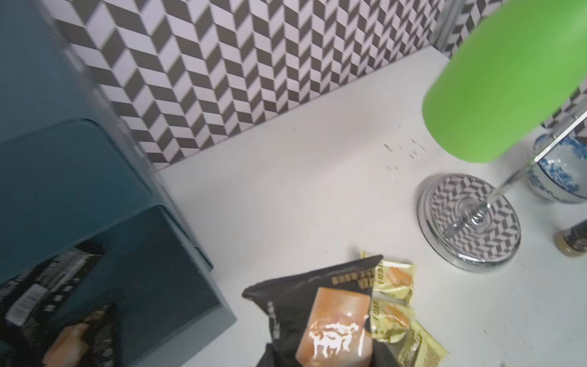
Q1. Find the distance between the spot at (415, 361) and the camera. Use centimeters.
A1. Looks like 25.5 cm.

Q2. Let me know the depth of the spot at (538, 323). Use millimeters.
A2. About 298 mm.

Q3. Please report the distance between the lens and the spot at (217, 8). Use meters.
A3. It's roughly 0.337 m from the lens.

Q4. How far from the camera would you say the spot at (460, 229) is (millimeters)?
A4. Somewhere near 343 mm.

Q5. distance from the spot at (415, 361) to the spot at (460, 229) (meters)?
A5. 0.181 m

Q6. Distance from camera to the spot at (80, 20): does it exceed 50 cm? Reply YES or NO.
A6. NO

